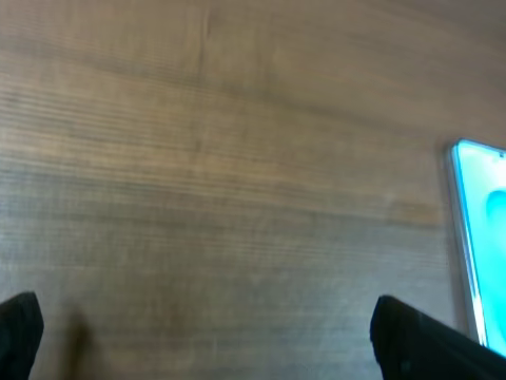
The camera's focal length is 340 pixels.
### How far should the end effector advance along its axis to be level with the phone?
Approx. 4.3 in

### How far should you strafe to line up with the phone?
6.5 in to the right

